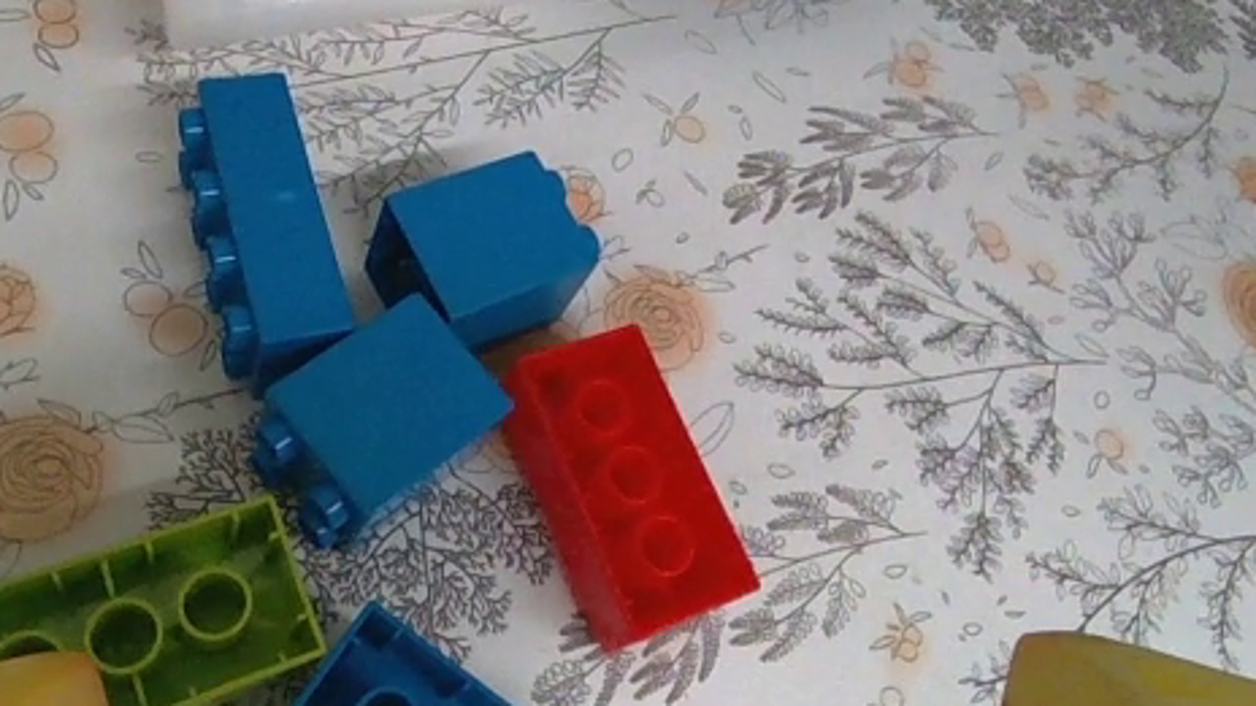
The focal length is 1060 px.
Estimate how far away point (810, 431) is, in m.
0.269
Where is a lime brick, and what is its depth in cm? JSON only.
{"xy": [120, 615], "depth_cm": 18.9}
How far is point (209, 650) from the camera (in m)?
0.192
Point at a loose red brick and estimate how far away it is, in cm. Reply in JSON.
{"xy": [626, 485], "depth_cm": 22.6}
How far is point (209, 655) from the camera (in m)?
0.193
